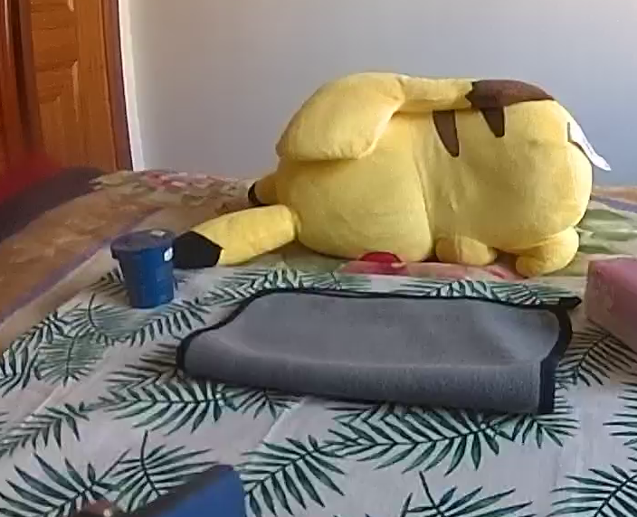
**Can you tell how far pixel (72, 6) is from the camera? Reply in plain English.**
Its depth is about 181.7 cm.

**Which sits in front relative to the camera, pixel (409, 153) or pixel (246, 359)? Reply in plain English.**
The closer one is pixel (246, 359).

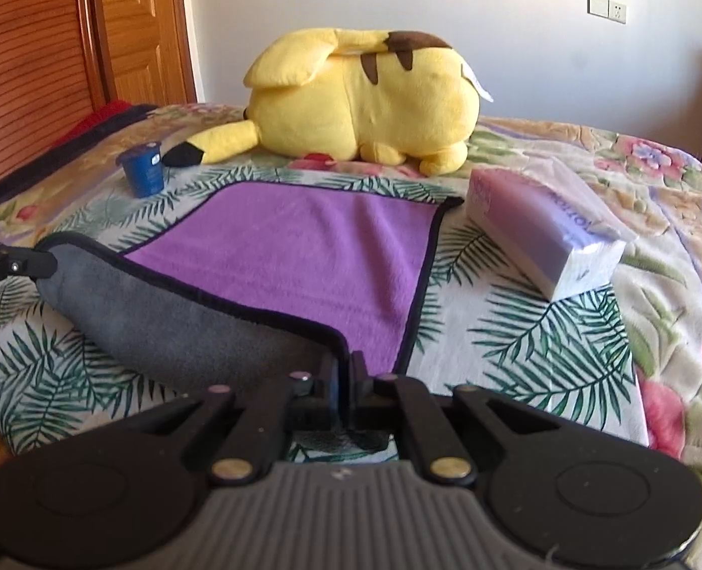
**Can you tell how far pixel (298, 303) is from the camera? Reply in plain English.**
Its depth is about 28.3 cm.

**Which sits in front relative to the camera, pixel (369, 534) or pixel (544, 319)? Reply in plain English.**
The closer one is pixel (369, 534).

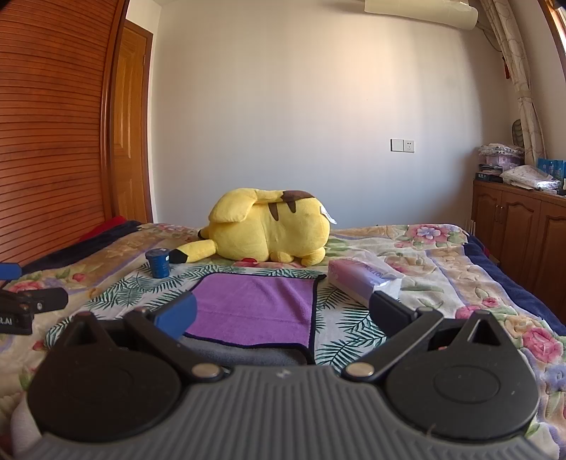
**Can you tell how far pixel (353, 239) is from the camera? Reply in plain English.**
Its depth is about 95.9 cm.

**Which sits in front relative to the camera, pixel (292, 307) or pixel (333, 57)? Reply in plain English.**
The closer one is pixel (292, 307).

